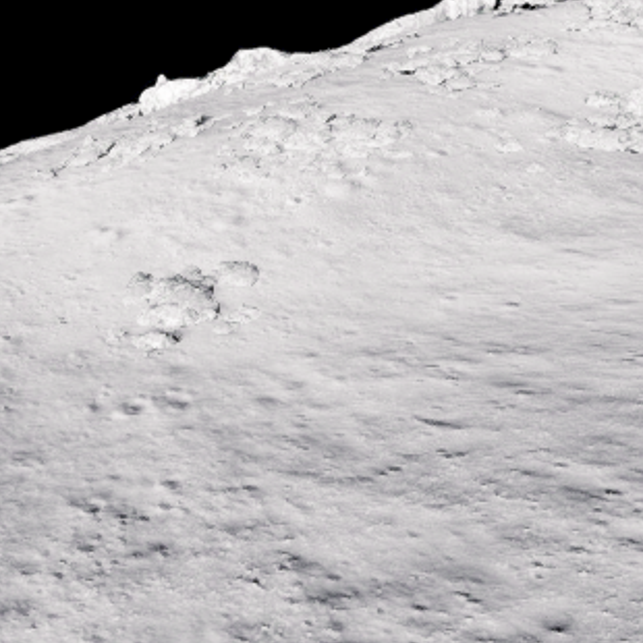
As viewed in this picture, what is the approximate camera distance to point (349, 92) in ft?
116

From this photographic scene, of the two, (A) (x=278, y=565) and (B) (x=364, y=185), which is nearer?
(A) (x=278, y=565)

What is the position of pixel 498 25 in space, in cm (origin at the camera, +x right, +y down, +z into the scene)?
(959, -1668, 4233)

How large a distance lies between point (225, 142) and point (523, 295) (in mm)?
18314

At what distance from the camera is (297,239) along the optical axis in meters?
23.3

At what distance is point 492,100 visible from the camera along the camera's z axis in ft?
105

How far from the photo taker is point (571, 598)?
28.8 feet

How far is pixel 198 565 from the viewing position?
9957 mm

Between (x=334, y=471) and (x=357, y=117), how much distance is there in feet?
75.4

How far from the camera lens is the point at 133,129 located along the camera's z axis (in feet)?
127

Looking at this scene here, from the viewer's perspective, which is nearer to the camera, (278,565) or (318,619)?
(318,619)

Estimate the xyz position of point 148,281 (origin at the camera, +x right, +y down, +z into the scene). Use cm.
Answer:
(-580, -134, 2157)

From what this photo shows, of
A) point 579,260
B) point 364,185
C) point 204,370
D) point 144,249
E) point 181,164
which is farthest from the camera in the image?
point 181,164

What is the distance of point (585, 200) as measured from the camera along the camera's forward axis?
2371 cm

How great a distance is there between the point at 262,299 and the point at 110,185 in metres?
14.2

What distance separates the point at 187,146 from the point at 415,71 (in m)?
12.0

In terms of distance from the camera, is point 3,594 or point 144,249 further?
point 144,249

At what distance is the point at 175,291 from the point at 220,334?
293cm

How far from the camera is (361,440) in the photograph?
42.9 ft

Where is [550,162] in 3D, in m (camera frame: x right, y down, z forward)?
(7.84, -5.51, 26.25)

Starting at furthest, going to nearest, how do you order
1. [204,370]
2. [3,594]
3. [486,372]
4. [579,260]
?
[579,260] → [204,370] → [486,372] → [3,594]

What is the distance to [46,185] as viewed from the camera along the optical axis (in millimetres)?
32346

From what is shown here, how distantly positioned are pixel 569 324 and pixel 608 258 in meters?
4.10
